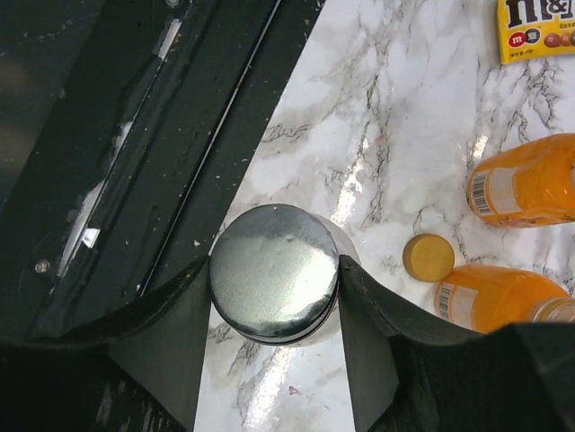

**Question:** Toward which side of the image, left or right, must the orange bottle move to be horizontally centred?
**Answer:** left

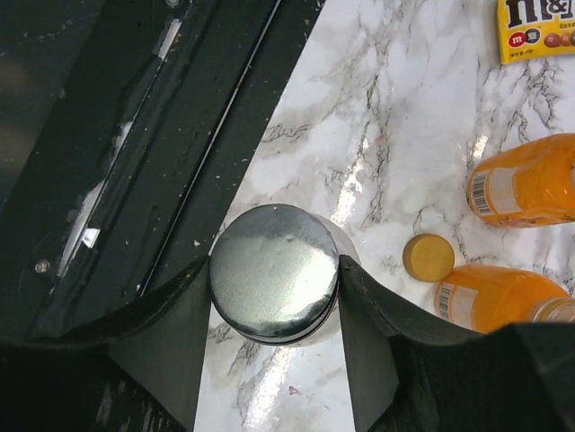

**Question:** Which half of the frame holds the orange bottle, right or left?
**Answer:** right

